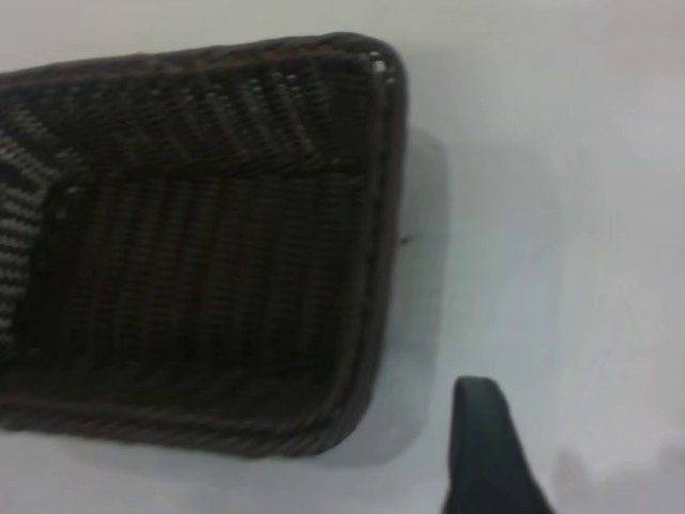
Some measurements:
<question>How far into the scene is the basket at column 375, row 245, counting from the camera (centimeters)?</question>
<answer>approx. 28.1 cm</answer>
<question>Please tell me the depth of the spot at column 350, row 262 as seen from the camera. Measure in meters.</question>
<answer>approx. 0.375 m</answer>
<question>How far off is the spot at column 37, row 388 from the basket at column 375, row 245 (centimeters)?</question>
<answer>approx. 19.2 cm</answer>
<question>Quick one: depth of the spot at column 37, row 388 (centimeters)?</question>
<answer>approx. 33.7 cm</answer>
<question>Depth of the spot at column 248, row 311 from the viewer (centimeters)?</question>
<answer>approx. 38.6 cm</answer>
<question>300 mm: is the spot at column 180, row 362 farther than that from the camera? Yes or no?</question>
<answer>yes</answer>
